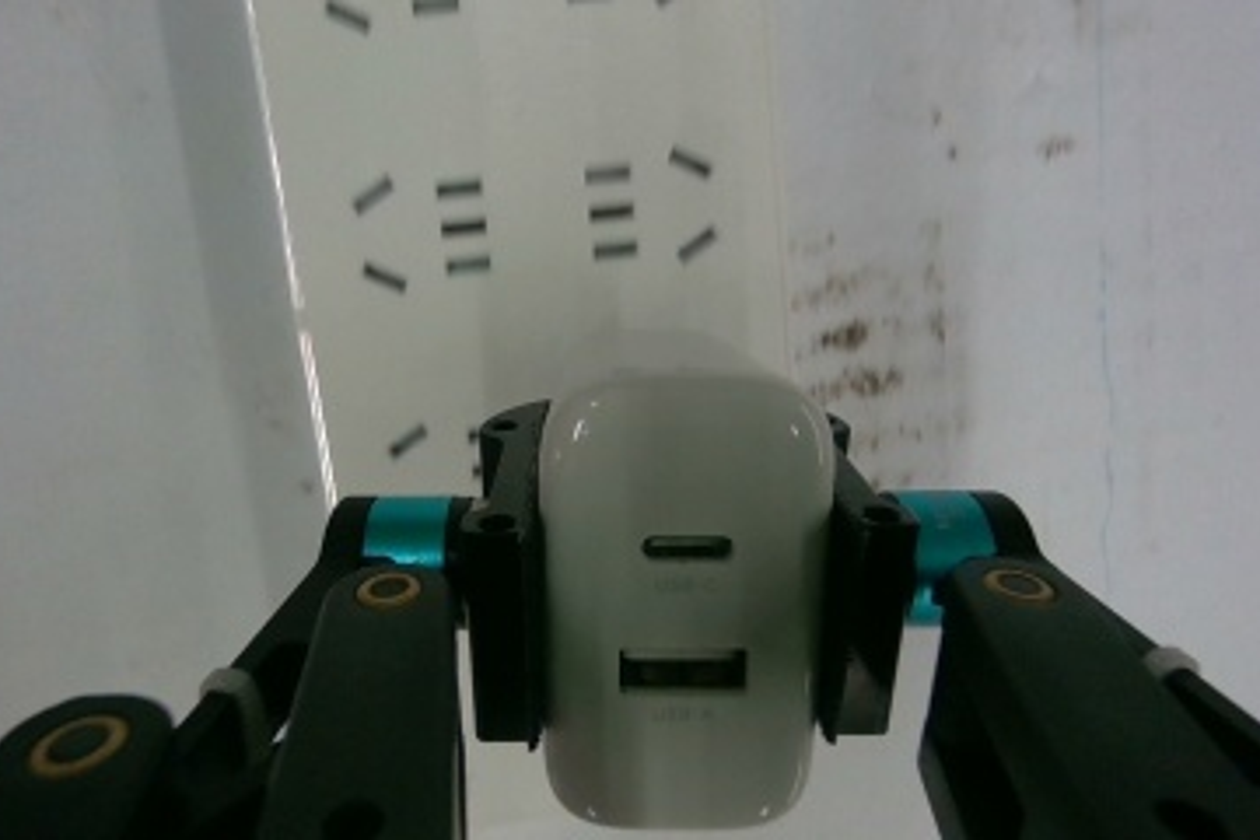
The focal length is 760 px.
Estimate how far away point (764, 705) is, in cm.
8.3
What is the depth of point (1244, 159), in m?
0.166
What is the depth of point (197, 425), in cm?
15.8
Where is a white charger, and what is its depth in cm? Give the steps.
Position in the image: (687, 446)
Opposite edges: (547, 581), (820, 581)
Apparent size = 820 - 547 = 273 px
Actual size ≈ 2.9 cm
Distance = focal length * actual size / apparent size = 760 * 2.9 / 273 = 8.1 cm
